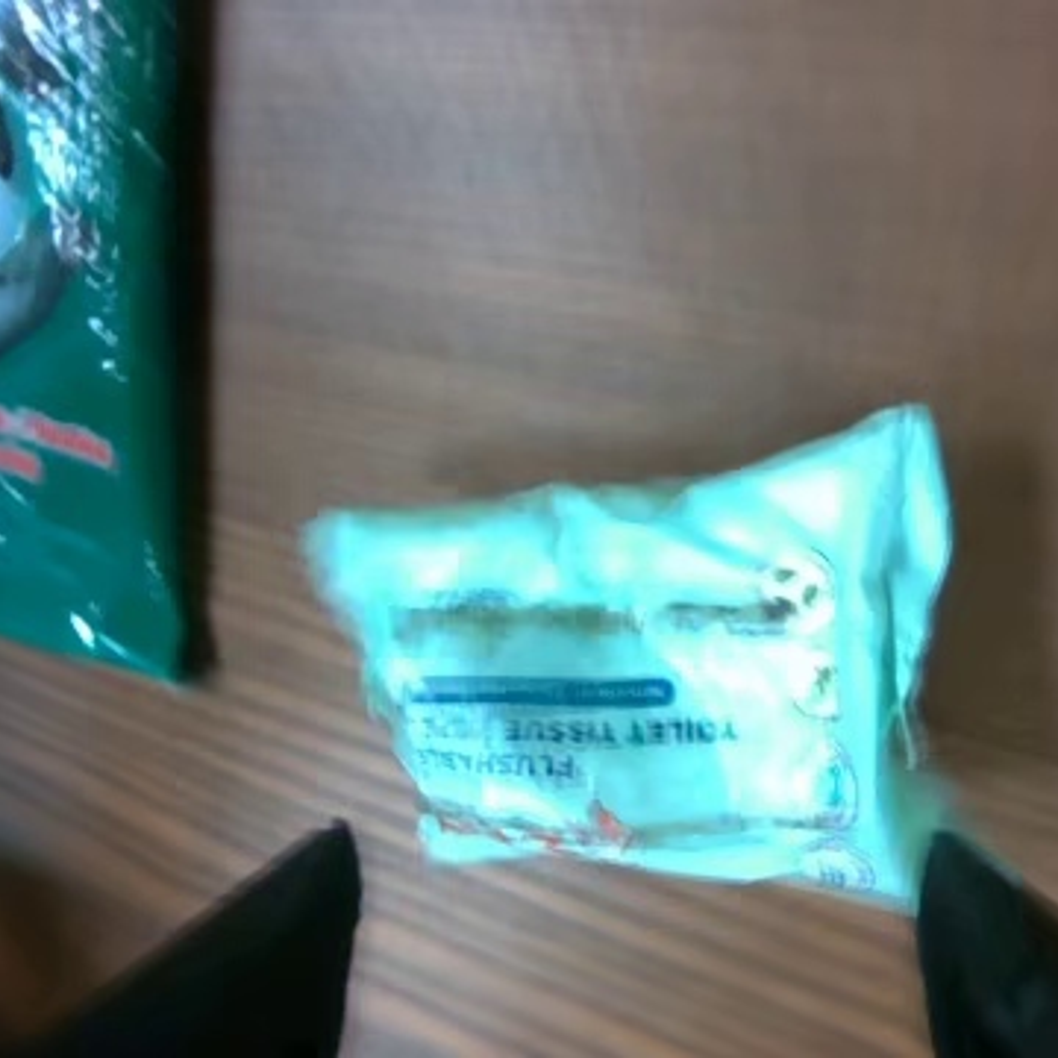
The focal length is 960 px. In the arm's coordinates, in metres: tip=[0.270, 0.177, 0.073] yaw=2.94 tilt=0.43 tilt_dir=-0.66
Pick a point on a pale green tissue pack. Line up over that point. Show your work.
Pale green tissue pack: at (648, 692)
Where the gripper would land: (755, 705)
Offset right in the image ~ -0.015 m
Offset up in the image ~ 0.000 m
Image right, in the arm's axes = (cos(yaw), sin(yaw)) = (cos(2.94), sin(2.94)) = (-0.980, 0.200)
Image up, in the arm's axes = (-sin(yaw), cos(yaw)) = (-0.200, -0.980)
Move = offset right * image right + offset up * image up = -0.015 * (-0.980, 0.200) + 0.000 * (-0.200, -0.980) = (0.015, -0.003) m
Target = tip + move = (0.270, 0.177) + (0.015, -0.003) = (0.285, 0.174) m
Distance to move = sqrt(0.015**2 + (-0.003)**2) = 0.015 m
Lined up before moving (within 0.02 m)? 0.015 < 0.02, so yes
